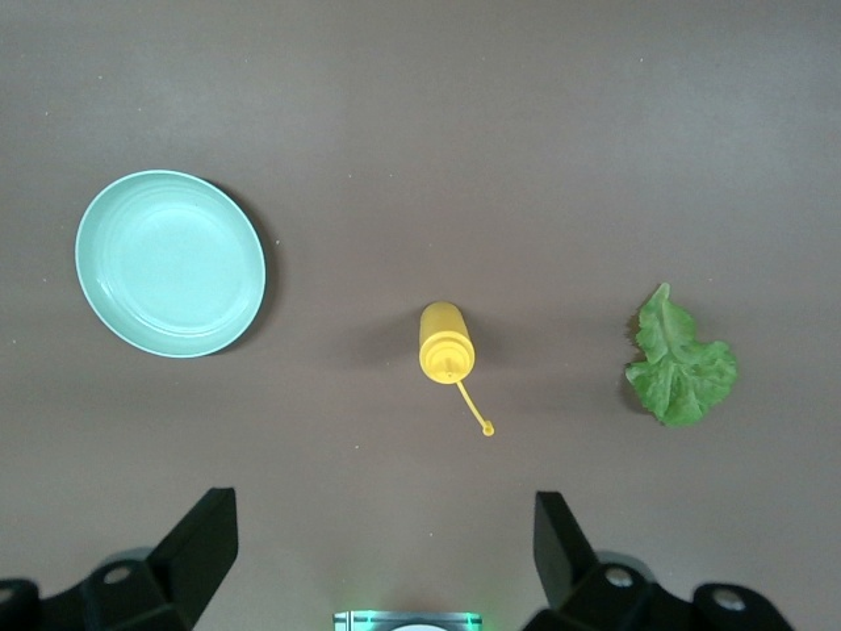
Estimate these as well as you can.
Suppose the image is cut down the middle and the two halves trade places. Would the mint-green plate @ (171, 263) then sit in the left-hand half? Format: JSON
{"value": "no"}
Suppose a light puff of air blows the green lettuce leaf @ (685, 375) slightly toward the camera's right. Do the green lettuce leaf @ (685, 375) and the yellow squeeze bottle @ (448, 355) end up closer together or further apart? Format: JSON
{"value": "further apart"}
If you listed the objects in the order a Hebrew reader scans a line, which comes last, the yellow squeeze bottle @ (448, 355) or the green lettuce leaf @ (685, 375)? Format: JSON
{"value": "the yellow squeeze bottle"}
